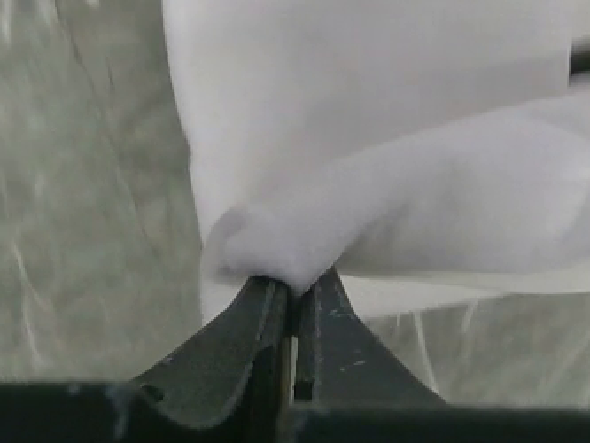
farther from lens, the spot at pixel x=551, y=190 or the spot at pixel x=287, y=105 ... The spot at pixel x=287, y=105
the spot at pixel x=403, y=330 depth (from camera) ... 0.25 metres
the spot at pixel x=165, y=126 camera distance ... 0.19 metres
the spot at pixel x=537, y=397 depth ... 0.29 metres
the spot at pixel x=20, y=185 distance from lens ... 0.19 metres
